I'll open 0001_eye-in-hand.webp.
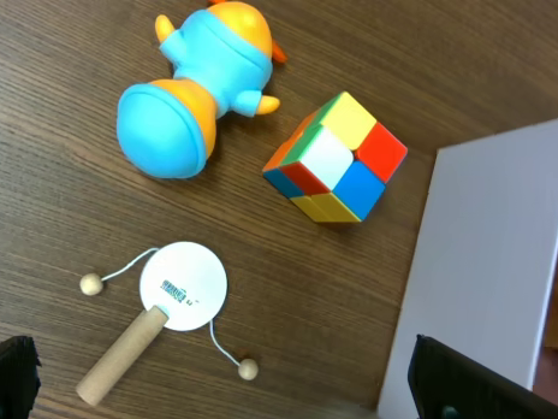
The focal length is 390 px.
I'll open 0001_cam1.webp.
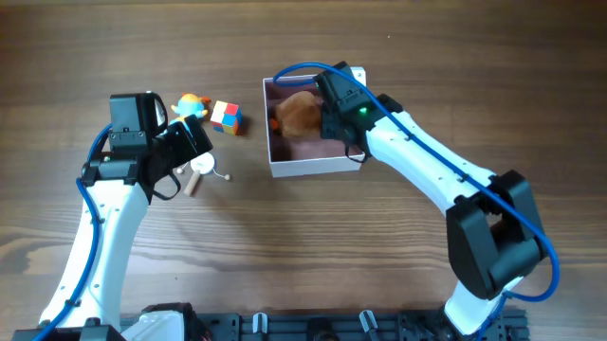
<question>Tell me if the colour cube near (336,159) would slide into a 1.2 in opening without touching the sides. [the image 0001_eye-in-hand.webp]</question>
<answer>No</answer>
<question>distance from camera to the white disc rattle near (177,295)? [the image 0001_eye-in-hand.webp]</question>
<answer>8.6 in</answer>
